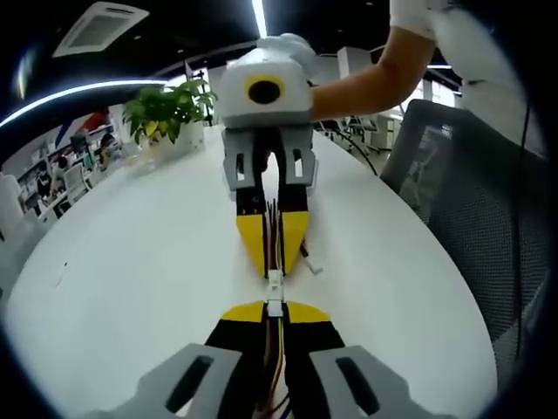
I need to know which is nearer the camera, the white table at (131, 279) or the potted plant at (166, 108). Answer: white table
From the viewpoint of this shot, is the small white JST connector at (275, 306) under 21 cm away? Answer: Yes
What's the depth to the spot at (377, 159)? I need it in cm. Digits only. Answer: 269.2
How much farther from the viewer is the spot at (350, 149) than the spot at (392, 202)? I need it in cm. Digits only. Answer: 294.6
Is the spot at (387, 255) further away from the camera than the spot at (161, 327)? Answer: Yes
Out of the spot at (179, 294) and the spot at (302, 312), which one is the farther away? Answer: spot at (179, 294)
